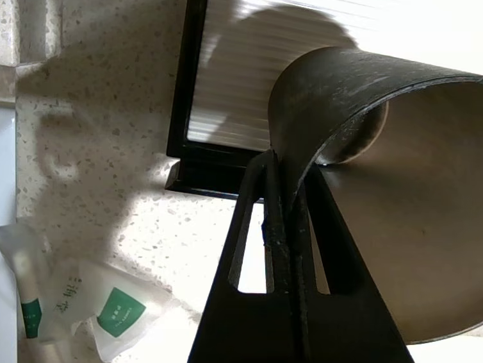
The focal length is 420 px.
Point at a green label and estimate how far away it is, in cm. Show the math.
Location: (122, 310)
Endpoints: (108, 332), (130, 297)
Span in the image = sqrt((130 - 108)^2 + (332 - 297)^2) = 41 px
True span ≈ 2.7 cm
Depth = focal length * true span / span in the image = 420 * 2.7 / 41 = 27.7 cm
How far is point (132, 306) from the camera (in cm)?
28.9
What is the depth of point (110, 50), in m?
0.26
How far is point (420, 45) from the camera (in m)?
0.21
